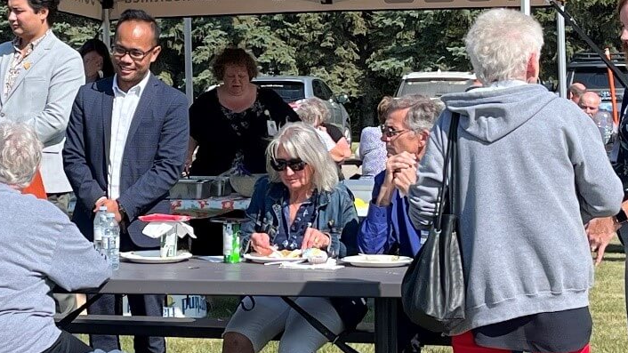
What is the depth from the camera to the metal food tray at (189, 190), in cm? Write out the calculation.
Opposite edges: (171, 188), (211, 188)
Actual size across the view ≈ 22.5 cm
Apparent size = 211 − 171 = 40 px
Focal length ≈ 1130 px
Distance from the camera = focal length × actual size / apparent size = 1130 × 22.5 / 40 = 635.6 cm
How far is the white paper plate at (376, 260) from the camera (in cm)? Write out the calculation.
Opposite edges: (341, 260), (411, 261)
Actual size across the view ≈ 26.5 cm
Apparent size = √((411 − 341)² + (261 − 260)²) = 70 px
Distance from the camera = focal length × actual size / apparent size = 1130 × 26.5 / 70 = 427.8 cm
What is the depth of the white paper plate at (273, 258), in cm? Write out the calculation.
Opposite edges: (244, 259), (301, 256)
Actual size across the view ≈ 22.1 cm
Apparent size = √((301 − 244)² + (259 − 256)²) = 57 px
Distance from the camera = focal length × actual size / apparent size = 1130 × 22.1 / 57 = 438.1 cm
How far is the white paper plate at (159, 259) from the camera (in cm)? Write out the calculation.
Opposite edges: (120, 257), (191, 257)
Actual size across the view ≈ 27.9 cm
Apparent size = 191 − 120 = 71 px
Distance from the camera = focal length × actual size / apparent size = 1130 × 27.9 / 71 = 444.0 cm
